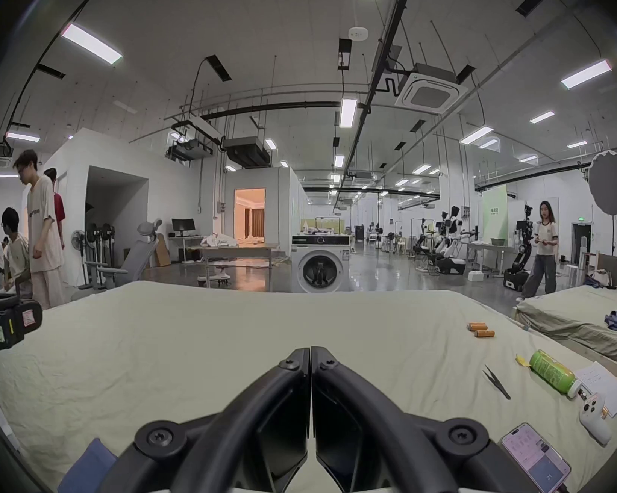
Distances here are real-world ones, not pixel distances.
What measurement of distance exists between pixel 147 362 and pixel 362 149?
9421 mm

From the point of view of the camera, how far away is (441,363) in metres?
0.408

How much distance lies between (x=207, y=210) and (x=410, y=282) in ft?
20.264

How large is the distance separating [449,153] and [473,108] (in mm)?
1968

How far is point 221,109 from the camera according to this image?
19.240 ft

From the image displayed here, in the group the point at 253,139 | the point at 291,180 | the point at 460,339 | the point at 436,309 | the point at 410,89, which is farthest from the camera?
the point at 291,180

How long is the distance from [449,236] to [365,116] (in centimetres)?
342.1

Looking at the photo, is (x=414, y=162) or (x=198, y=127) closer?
(x=198, y=127)

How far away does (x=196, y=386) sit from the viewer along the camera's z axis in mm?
346

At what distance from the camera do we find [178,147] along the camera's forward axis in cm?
522.9

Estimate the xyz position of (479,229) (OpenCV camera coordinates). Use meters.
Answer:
(5.736, -0.664, 5.692)

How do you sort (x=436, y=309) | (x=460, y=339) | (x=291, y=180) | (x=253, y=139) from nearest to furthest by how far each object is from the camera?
(x=460, y=339), (x=436, y=309), (x=253, y=139), (x=291, y=180)

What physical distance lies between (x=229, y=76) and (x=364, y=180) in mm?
6064

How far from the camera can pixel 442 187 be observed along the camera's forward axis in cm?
622.0

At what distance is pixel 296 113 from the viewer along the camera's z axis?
22.063 feet

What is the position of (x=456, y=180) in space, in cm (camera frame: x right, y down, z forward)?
(488.0, -224.3, 578.3)

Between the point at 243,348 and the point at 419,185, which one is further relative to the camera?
the point at 419,185

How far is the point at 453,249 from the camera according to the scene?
418.6cm

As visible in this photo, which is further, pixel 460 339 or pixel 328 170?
pixel 328 170

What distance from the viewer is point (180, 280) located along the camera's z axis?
3687 mm

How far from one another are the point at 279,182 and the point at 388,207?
13.553 ft

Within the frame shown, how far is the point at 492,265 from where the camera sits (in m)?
4.254

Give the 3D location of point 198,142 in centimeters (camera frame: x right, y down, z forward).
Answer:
(-323.0, -306.9, 532.2)
